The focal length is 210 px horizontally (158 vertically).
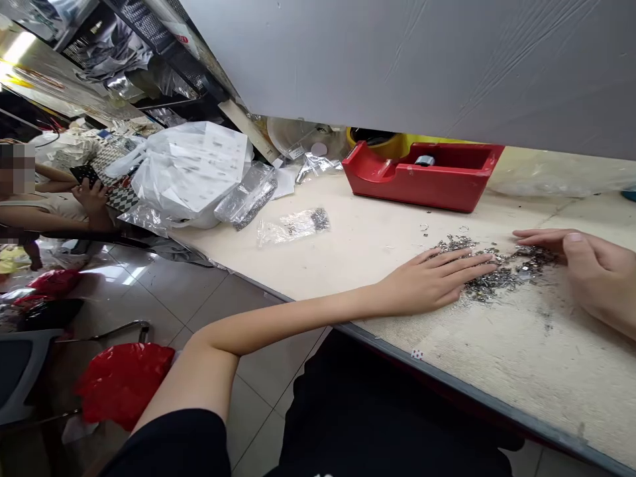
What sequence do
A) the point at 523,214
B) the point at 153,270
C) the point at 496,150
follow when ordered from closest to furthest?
the point at 496,150, the point at 523,214, the point at 153,270

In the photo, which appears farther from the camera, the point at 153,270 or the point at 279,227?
the point at 153,270

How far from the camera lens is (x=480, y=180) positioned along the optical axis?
0.764ft

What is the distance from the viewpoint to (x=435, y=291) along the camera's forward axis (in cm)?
24.4

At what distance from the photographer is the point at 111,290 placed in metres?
2.044

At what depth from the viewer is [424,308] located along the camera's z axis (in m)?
0.247

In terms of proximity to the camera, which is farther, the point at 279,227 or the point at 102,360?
the point at 102,360

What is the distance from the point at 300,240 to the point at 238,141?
11.39 inches

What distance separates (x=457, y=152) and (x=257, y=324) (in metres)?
0.382

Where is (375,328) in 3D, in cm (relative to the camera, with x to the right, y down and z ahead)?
(7.7, 16.1, 27.7)

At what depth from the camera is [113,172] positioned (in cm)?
39.4

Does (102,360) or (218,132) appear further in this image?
(102,360)

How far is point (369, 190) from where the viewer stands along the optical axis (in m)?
0.364

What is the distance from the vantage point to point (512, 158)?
0.295 metres

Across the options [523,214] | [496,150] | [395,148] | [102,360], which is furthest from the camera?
[102,360]

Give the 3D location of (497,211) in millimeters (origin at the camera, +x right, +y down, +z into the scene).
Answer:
(268, -54, 295)

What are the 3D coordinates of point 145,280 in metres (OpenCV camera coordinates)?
(-1.448, 0.472, 1.856)

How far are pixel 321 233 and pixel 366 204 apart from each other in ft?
0.366

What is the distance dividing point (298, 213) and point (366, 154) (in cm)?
19.2

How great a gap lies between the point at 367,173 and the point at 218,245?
0.372 metres

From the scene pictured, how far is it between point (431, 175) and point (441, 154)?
4.6 cm

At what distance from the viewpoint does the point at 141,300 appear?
175.1cm

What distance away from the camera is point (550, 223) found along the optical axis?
25.8cm
